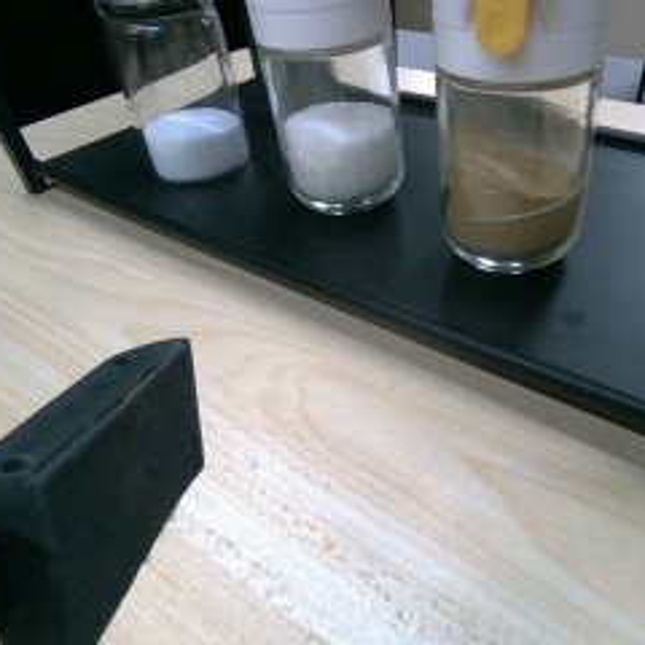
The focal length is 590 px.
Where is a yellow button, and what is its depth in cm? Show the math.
Location: (495, 44)
Edges: (477, 28), (525, 28)
Size in the image = 525 - 477 = 48 px
Actual size ≈ 1.4 cm
Distance from the camera = focal length * actual size / size in the image = 590 * 1.4 / 48 = 17.2 cm
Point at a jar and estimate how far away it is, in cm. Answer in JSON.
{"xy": [323, 38], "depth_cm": 23.2}
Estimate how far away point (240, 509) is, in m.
0.180
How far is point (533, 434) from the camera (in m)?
0.196
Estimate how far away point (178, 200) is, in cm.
31.6
